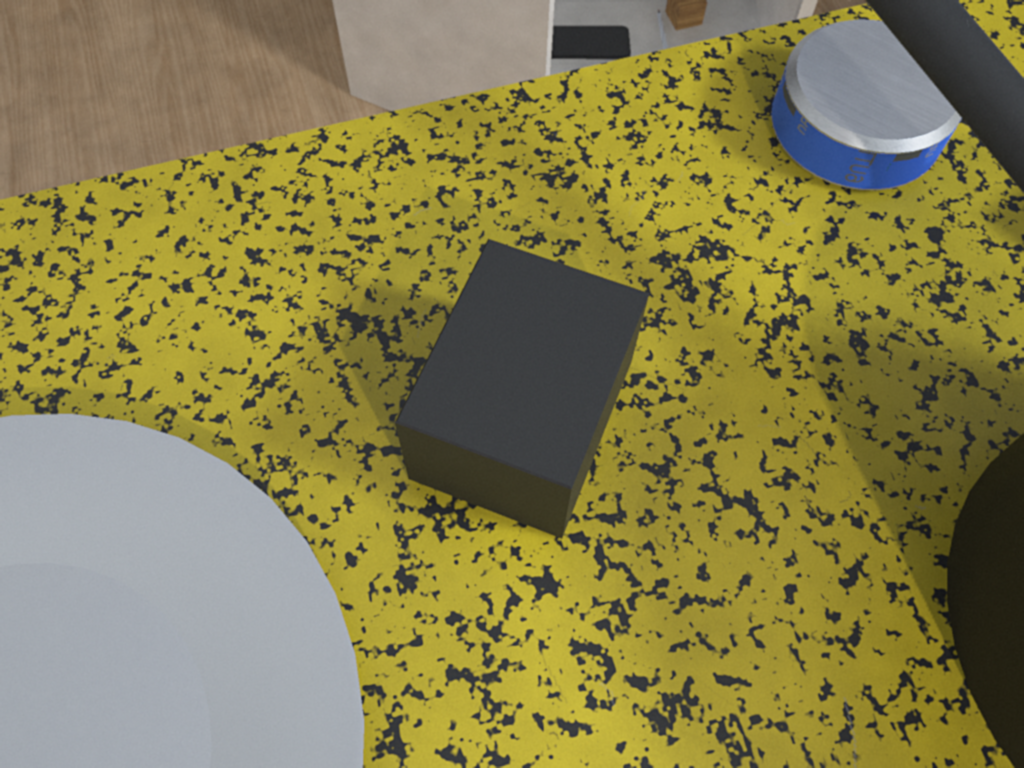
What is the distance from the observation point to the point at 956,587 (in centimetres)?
35.7

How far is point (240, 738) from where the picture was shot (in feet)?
1.088

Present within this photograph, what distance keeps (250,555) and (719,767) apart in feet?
0.621

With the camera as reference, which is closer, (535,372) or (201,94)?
(535,372)

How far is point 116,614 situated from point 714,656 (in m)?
0.227

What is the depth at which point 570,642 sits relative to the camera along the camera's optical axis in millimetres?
355

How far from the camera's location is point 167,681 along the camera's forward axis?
34.3 cm

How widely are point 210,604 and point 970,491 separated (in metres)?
0.306

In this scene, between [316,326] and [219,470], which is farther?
[316,326]

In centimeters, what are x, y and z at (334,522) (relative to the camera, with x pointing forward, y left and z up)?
(37.6, 7.1, -5.6)

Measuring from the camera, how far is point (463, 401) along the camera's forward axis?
0.338m

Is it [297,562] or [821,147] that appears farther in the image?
[821,147]

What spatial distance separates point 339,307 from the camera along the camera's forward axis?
0.422m

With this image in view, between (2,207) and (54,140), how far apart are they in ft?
3.824

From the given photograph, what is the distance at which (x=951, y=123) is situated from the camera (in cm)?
43.2

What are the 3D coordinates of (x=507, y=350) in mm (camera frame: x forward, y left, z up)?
(348, 2, 12)

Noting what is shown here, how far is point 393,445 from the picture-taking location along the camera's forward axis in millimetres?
392
